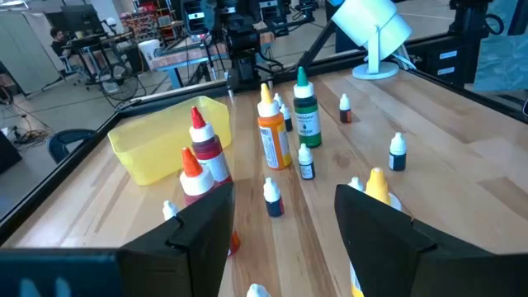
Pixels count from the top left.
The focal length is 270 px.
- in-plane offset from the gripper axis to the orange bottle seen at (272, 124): 0.2 cm to the left, then 3.1 cm down
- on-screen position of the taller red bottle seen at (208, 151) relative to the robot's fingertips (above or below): above
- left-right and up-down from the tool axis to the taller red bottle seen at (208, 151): 7.7 cm to the left, then 4.9 cm down
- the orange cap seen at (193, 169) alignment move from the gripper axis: 7.3 cm to the left, then 3.8 cm down
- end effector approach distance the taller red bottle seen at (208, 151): 19.2 cm
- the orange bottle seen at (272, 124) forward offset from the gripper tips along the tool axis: 24.2 cm
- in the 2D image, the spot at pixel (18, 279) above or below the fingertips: below
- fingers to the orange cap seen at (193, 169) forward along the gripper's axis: 11.6 cm
